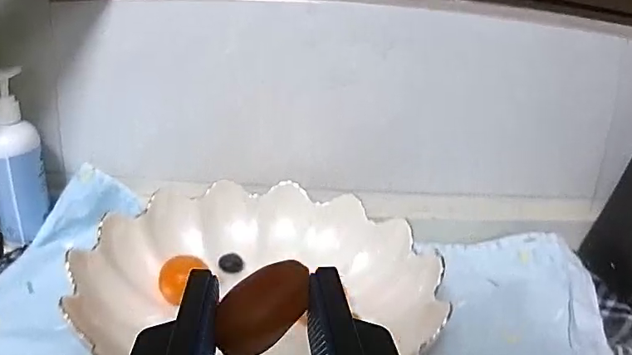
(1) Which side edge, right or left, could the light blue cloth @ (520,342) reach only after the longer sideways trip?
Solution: Left.
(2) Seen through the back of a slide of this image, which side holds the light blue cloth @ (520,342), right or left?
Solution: Left.
